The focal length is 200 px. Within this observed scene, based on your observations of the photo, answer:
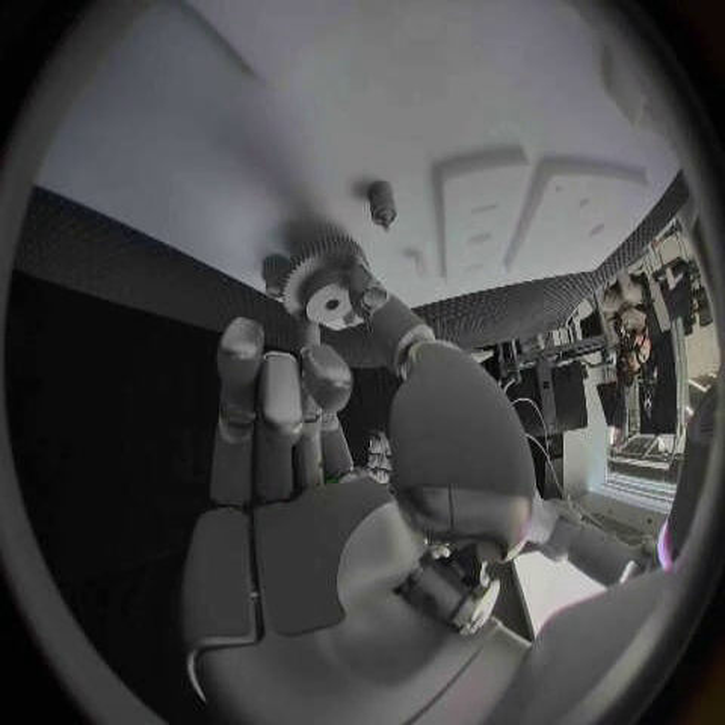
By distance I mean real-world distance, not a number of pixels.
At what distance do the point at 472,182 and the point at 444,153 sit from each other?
0.02 meters

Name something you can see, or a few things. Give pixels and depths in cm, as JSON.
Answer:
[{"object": "gear", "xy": [320, 283], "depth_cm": 11.4}, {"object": "peg", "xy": [381, 201], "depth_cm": 9.1}]

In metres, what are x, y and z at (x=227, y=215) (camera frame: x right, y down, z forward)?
(-0.076, -0.069, 0.093)

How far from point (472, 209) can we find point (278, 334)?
0.29 m

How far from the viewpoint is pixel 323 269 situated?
11.4 centimetres

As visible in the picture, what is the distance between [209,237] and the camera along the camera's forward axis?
103 mm

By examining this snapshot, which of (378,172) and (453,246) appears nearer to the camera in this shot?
(378,172)

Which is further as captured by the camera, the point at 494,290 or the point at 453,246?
the point at 494,290

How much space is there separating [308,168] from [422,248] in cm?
10.0

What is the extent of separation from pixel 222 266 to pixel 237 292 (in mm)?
45

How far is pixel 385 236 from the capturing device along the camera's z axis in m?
0.13

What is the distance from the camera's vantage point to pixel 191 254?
0.362ft

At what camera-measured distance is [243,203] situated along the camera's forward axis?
8.9 cm

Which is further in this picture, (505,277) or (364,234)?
(505,277)

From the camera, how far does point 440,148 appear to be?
0.237 feet

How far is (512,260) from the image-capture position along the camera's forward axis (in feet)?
0.48

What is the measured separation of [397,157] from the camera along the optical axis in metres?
0.08

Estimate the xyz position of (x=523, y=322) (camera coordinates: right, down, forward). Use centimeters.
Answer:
(36.5, -7.0, 35.4)
